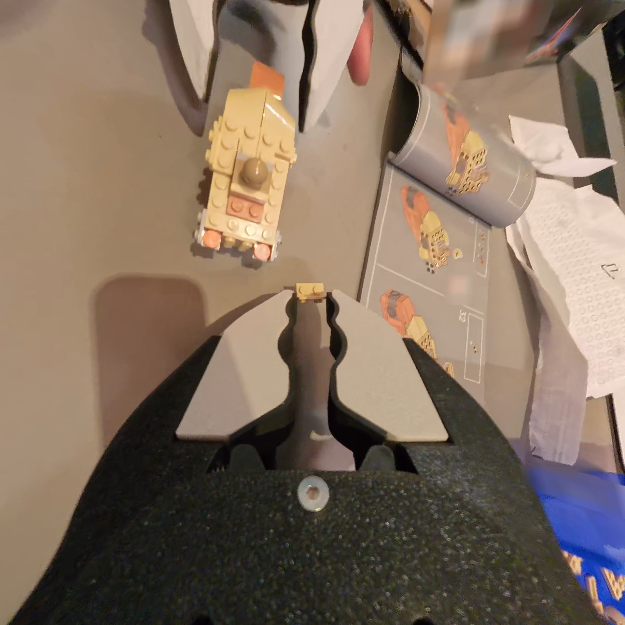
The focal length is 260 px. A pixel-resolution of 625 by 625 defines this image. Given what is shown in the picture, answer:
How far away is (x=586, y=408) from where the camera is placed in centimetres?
26.9

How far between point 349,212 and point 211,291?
0.114 metres

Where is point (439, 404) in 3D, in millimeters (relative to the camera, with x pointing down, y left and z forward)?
(25, -35, 72)

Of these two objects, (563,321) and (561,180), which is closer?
(563,321)

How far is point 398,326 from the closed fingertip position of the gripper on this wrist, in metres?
0.080

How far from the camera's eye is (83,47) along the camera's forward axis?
0.142 meters

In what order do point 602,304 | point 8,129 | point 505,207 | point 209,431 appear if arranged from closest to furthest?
point 209,431, point 8,129, point 505,207, point 602,304

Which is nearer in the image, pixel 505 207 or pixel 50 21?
pixel 50 21

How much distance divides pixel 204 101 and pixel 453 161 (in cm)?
17.5

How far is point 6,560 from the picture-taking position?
0.325 ft

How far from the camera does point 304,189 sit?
18.2 cm

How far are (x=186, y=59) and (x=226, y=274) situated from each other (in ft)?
0.328

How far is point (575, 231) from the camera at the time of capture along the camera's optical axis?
10.39 inches

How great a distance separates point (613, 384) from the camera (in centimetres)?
25.0

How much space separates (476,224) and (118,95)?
0.920 ft

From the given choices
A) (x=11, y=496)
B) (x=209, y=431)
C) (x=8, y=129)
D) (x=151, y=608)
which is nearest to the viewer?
(x=151, y=608)

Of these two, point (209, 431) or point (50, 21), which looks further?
point (50, 21)

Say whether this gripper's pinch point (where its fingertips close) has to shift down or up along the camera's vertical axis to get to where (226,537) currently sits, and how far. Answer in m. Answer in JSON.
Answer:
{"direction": "down", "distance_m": 0.047}

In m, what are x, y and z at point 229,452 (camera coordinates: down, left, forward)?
(0.034, 0.020, 0.063)

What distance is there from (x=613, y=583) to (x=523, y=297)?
25.6 cm

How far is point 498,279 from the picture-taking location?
0.249 metres

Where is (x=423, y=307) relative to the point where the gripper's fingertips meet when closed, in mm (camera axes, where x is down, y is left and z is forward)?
(6, -86, 58)

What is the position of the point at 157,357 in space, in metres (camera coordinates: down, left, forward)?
(0.022, 0.077, 0.131)

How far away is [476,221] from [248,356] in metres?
0.254

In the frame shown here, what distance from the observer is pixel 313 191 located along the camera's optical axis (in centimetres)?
18.5

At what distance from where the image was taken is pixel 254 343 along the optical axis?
9.1 centimetres

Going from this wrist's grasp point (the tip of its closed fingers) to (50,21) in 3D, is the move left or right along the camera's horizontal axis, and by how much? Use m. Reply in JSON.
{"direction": "left", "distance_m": 0.138}
